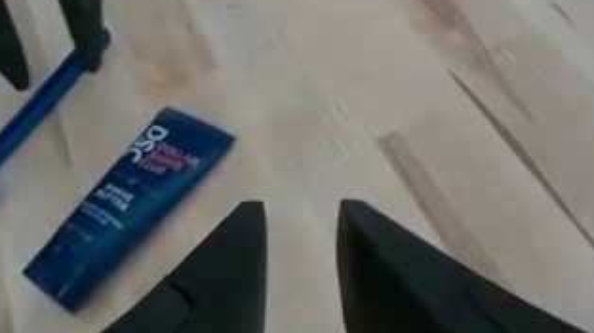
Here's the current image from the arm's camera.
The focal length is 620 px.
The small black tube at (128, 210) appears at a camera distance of 26 cm.
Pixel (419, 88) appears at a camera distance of 27 cm.
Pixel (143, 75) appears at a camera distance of 32 cm.
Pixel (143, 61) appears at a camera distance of 32 cm.
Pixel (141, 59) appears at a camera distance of 32 cm.
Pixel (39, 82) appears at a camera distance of 33 cm.
